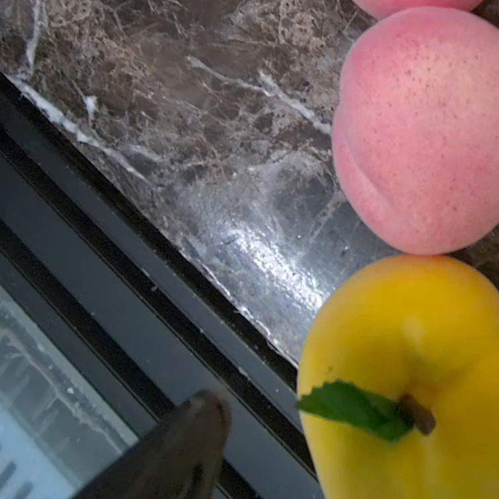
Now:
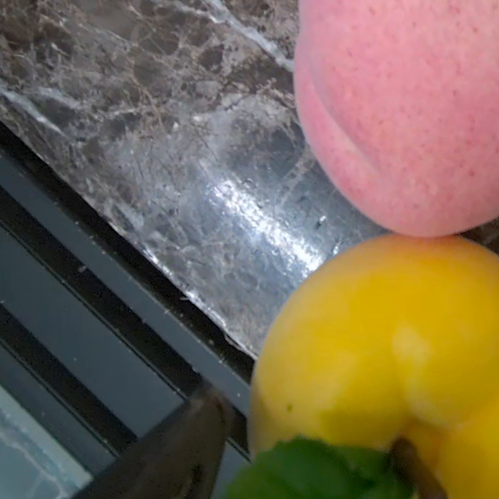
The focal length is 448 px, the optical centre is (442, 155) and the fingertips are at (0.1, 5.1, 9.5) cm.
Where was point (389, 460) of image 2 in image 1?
[397, 407]
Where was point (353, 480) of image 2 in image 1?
[373, 414]
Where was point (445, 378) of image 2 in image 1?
[438, 348]
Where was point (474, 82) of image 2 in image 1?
[455, 149]
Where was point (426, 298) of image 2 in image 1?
[424, 294]
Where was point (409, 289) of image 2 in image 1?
[412, 288]
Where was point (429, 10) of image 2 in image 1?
[426, 104]
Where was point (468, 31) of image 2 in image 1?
[450, 117]
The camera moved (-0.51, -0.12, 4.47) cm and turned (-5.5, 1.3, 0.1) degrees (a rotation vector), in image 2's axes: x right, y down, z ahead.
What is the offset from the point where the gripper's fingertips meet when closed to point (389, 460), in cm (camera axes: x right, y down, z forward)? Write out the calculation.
Same point in image 1: (397, 407)
Lens distortion: small
Without the rotation = (397, 407) rotated by (5.5, -1.3, -0.1) degrees = (389, 354)
Disparity in y = 354 - 460 = -106 px
Pixels from centre = 354 - 155 = 199 px
Depth = (focal length * move down - pixels from centre * move ahead) / disparity = (448 * (-0.12) - 199 * 4.47) / (-106) = (-53.76 - 889.53) / (-106) = -943.29 / (-106) = 8.9 cm
Right of the camera: about -1.1 cm
Down from the camera: about 5.7 cm
From the fingertips = (right, down, depth) - fingertips = (-1.1, 5.7, 8.9) - (0.1, 5.1, 9.5) = (-1.2, 0.6, -0.6) cm
Would the fingertips close on that exact spot? yes
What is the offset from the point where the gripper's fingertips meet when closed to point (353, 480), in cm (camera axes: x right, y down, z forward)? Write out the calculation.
Same point in image 1: (373, 414)
Lens distortion: small
Without the rotation = (373, 414) rotated by (5.5, -1.3, -0.1) degrees = (367, 360)
Disparity in y = 360 - 480 = -120 px
Pixels from centre = 360 - 155 = 205 px
Depth = (focal length * move down - pixels from centre * move ahead) / disparity = (448 * (-0.12) - 205 * 4.47) / (-120) = (-53.76 - 916.35) / (-120) = -970.11 / (-120) = 8.1 cm
Right of the camera: about -1.6 cm
Down from the camera: about 5.5 cm
From the fingertips = (right, down, depth) - fingertips = (-1.6, 5.5, 8.1) - (0.1, 5.1, 9.5) = (-1.7, 0.4, -1.4) cm
Would the fingertips close on that exact spot? yes
